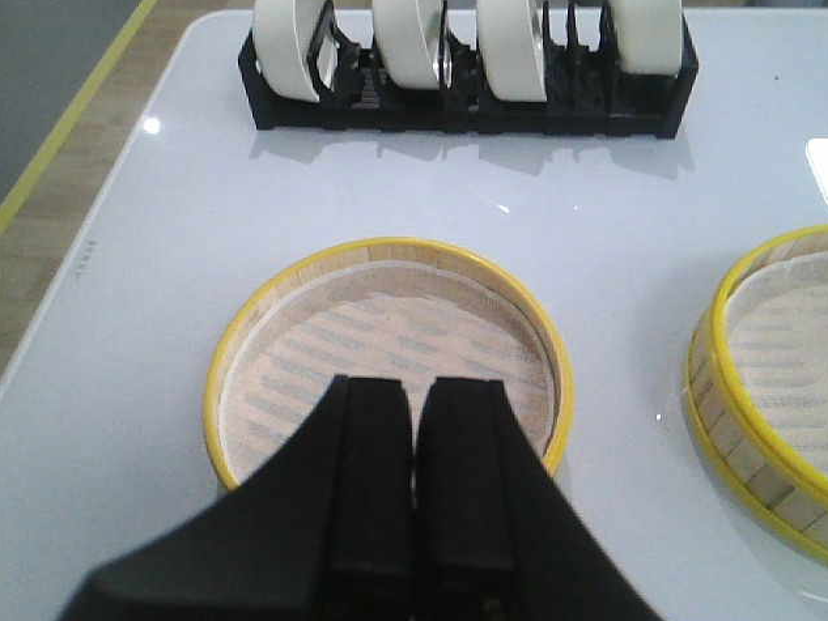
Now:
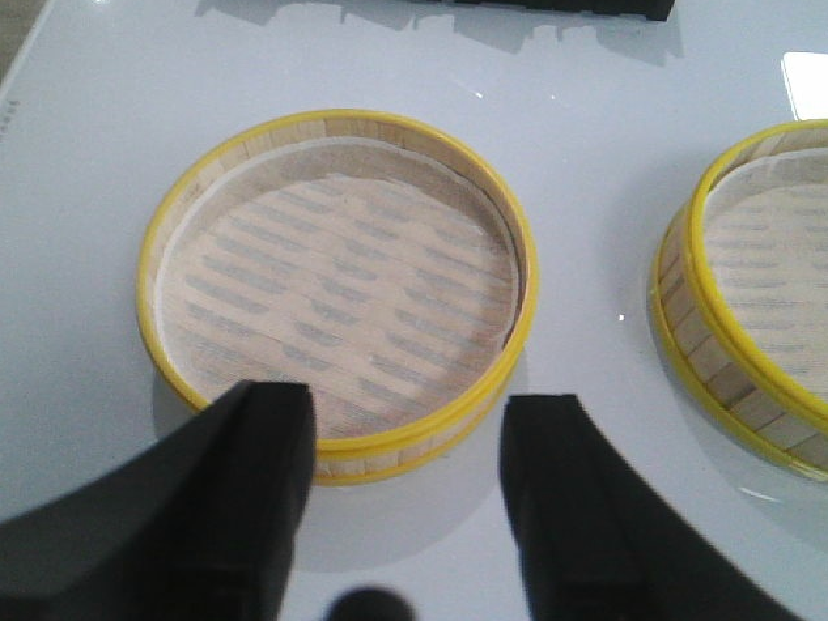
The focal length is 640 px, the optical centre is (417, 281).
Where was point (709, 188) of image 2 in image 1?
[729, 293]
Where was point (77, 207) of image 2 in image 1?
[147, 335]
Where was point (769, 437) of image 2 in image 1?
[815, 537]
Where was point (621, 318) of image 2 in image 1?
[658, 421]
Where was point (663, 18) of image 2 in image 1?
[672, 137]
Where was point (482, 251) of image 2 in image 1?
[516, 360]
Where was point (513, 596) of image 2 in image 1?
out of view
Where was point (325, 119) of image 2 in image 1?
[367, 247]
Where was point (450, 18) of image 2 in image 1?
[475, 148]
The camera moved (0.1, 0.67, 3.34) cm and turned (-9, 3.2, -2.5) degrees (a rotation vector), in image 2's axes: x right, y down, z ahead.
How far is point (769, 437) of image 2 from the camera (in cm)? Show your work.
Same point in image 1: (815, 537)
Lens distortion: small
Corrected for the turn = (815, 537) rotated by (9, -3.2, 2.5) degrees = (741, 435)
Disparity in x = 741 - 769 = -28 px
Pixels from centre = 741 - 417 = 324 px
Depth = (focal length × move right - pixels from centre × move ahead) / disparity = (640 × 0.1 - 324 × 3.34) / (-28) = (64 - 1082.16) / (-28) = -1018.16 / (-28) = 36.4 cm
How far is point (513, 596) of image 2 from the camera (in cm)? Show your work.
Same point in image 1: out of view, so can't triangulate
Depth by eye ≈ 33.2 cm
